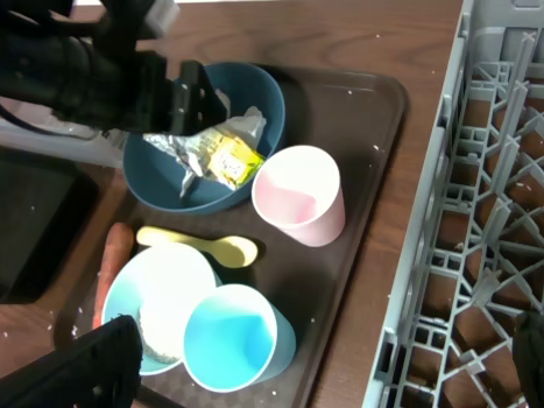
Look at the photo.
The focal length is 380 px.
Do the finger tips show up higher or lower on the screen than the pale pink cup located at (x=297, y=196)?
Lower
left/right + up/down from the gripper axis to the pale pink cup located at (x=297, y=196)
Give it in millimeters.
22 millimeters to the left, 70 millimeters down
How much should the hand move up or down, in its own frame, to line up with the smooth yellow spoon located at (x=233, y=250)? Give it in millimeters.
132 millimeters down
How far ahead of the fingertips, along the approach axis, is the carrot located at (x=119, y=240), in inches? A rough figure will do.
11 inches
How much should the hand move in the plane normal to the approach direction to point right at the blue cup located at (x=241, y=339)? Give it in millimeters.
73 millimeters to the left, 185 millimeters down
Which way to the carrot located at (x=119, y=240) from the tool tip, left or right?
Left
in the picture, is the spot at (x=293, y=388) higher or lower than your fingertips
Lower
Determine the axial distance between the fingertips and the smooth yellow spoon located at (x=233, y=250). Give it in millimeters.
267 millimeters
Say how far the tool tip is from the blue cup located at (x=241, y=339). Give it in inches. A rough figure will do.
11 inches
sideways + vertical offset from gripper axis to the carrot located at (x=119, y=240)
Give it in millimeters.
224 millimeters to the left, 135 millimeters down
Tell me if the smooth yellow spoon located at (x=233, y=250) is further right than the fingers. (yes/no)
No
